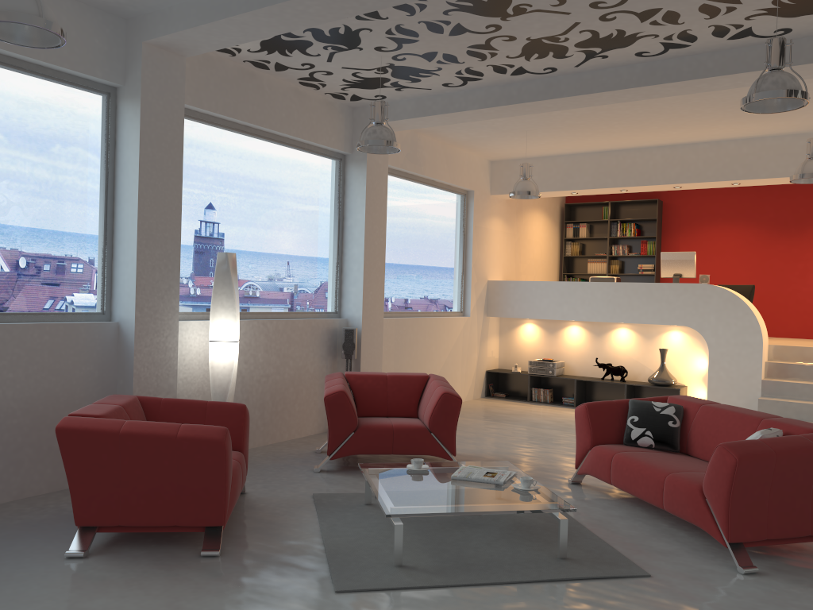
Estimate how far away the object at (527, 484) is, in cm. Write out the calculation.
Endpoints: (512, 484), (540, 487)
True size ≈ 17.5 cm
Apparent size = √((540 - 512)² + (487 - 484)²) = 28 px
Focal length ≈ 700 px
Depth = focal length × true size / apparent size = 700 × 17.5 / 28 = 437.5 cm
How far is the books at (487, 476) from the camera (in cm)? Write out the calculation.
Endpoints: (455, 471), (511, 478)
True size ≈ 37.2 cm
Apparent size = √((511 - 455)² + (478 - 471)²) = 56 px
Depth = focal length × true size / apparent size = 700 × 37.2 / 56 = 465.0 cm
